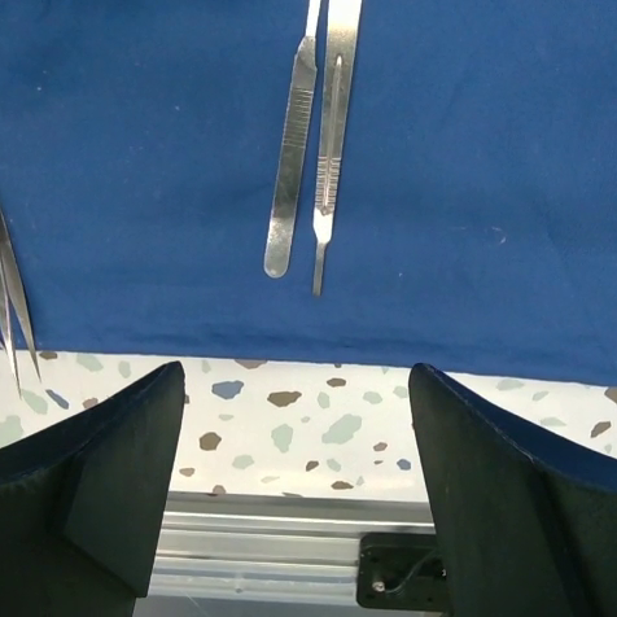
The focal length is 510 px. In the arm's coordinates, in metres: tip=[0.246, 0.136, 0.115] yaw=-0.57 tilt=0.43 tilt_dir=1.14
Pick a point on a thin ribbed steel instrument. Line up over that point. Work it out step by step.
Thin ribbed steel instrument: pixel (346, 49)
Where the gripper would land: (311, 261)
Gap right in the image ≈ 0.013 m
Gap up in the image ≈ 0.088 m
Image right, in the arm's axes = (cos(yaw), sin(yaw)) = (cos(-0.57), sin(-0.57)) = (0.842, -0.540)
Image up, in the arm's axes = (-sin(yaw), cos(yaw)) = (0.540, 0.842)
Move = gap right × image right + gap up × image up = 0.013 × (0.842, -0.540) + 0.088 × (0.540, 0.842) = (0.058, 0.067) m
Target = tip + move = (0.246, 0.136) + (0.058, 0.067) = (0.304, 0.203) m
Length of the move = √(0.058² + 0.067²) = 0.089 m
Lined up to begin with (within 0.02 m)? 0.089 ≥ 0.02, so no
